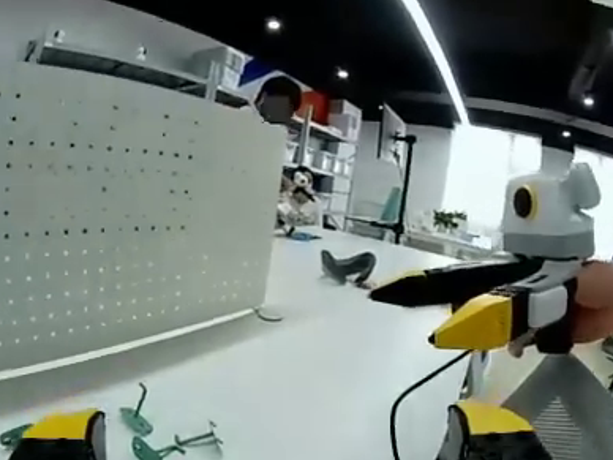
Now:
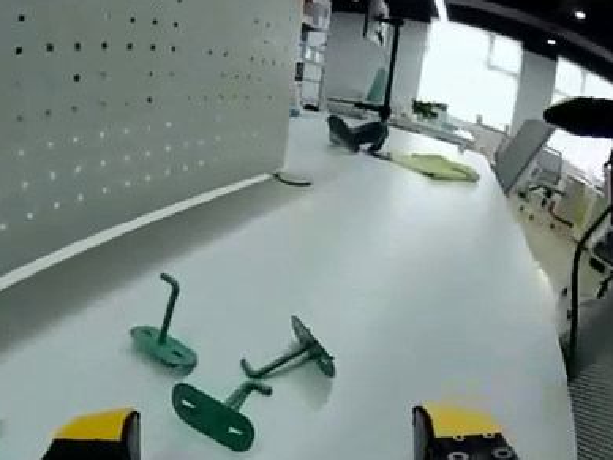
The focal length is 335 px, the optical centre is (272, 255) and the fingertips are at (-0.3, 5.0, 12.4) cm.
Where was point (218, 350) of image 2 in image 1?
[170, 429]
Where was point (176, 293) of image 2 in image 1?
[145, 393]
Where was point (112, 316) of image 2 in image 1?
[104, 401]
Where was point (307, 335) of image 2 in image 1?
[213, 428]
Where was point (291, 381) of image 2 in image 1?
[200, 452]
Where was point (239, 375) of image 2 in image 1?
[172, 442]
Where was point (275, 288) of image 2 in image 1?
[227, 404]
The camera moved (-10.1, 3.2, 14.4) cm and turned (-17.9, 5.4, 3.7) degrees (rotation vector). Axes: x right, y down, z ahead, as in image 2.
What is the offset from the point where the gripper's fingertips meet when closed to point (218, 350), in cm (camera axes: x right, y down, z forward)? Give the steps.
In image 1: (170, 429)
Lens distortion: too large to triangulate
Depth ≈ 19.3 cm
Right of the camera ≈ -3.2 cm
Down from the camera ≈ 5.6 cm
Offset = (right, down, depth) − fingertips = (-3.2, 5.6, 19.3) − (-0.3, 5.0, 12.4) = (-2.9, 0.6, 6.9) cm
If I closed now, would that point be between the fingertips? no
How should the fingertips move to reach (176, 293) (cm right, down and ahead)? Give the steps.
In image 1: (145, 393)
Lens distortion: too large to triangulate
Depth ≈ 18.0 cm
Right of the camera ≈ -5.3 cm
Down from the camera ≈ 2.1 cm
Offset = (right, down, depth) − fingertips = (-5.3, 2.1, 18.0) − (-0.3, 5.0, 12.4) = (-5.0, -2.9, 5.6) cm
If I closed now, would that point be between the fingertips? no
